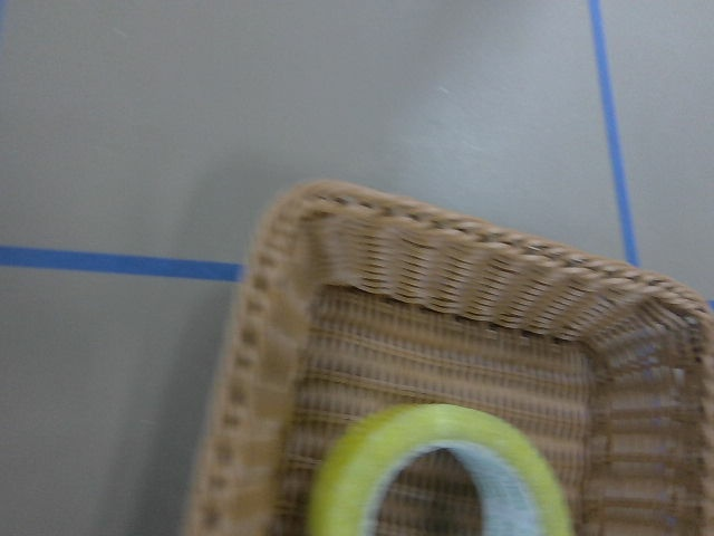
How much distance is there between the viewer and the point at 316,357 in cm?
27.5

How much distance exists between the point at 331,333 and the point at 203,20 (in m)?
0.204

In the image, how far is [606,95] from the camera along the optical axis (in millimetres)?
378

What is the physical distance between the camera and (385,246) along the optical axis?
254 mm

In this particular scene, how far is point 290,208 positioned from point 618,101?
28.4 centimetres

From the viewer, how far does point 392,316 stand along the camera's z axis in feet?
0.953

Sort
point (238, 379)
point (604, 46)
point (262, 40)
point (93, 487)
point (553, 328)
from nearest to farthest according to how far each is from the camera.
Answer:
point (238, 379)
point (93, 487)
point (553, 328)
point (262, 40)
point (604, 46)

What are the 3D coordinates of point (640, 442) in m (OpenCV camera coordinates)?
(0.156, 0.095, 0.284)

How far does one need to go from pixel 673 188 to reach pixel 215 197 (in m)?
0.320

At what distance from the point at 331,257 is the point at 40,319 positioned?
0.481ft

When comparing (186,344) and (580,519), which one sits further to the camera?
(580,519)

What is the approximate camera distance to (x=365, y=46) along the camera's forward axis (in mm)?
337

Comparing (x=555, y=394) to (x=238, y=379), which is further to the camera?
(x=555, y=394)

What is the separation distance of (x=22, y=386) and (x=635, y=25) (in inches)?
18.69

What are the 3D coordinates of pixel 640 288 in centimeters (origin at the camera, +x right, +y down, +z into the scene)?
(14.3, 0.9, 26.1)

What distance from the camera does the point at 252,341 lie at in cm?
21.3

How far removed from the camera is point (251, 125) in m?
0.307

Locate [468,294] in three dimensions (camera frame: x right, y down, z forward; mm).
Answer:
(60, 13, 279)

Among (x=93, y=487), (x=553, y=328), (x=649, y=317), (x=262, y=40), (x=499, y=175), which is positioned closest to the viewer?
(x=93, y=487)

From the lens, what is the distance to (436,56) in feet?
1.145

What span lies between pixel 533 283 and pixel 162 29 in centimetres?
25.7

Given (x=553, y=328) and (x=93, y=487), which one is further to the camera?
(x=553, y=328)

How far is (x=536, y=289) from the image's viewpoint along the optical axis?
10.64 inches
